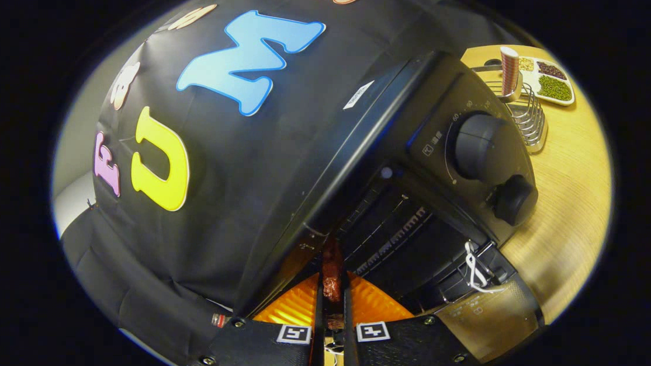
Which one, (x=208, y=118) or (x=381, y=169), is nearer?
(x=381, y=169)

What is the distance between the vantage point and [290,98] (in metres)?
0.369

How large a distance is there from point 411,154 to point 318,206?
46 millimetres

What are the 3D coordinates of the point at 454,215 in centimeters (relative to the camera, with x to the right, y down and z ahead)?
(8.2, 2.2, 9.8)

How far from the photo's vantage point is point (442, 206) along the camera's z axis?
94 millimetres

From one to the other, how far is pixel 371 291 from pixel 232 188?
1.506ft

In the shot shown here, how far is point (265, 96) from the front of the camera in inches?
14.50

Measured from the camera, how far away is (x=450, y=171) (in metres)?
0.077

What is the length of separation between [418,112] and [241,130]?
0.421 m

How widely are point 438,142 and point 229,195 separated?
0.504m

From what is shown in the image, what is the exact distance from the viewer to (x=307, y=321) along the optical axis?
6.7 centimetres

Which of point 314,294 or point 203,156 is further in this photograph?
point 203,156

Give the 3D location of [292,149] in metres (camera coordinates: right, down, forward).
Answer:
(-0.074, -0.087, 0.413)

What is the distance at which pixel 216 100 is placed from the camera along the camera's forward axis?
14.00 inches

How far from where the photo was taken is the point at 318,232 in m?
0.082

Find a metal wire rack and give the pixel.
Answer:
(530,121)

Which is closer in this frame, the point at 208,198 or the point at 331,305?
the point at 331,305

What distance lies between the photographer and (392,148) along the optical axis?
0.224ft
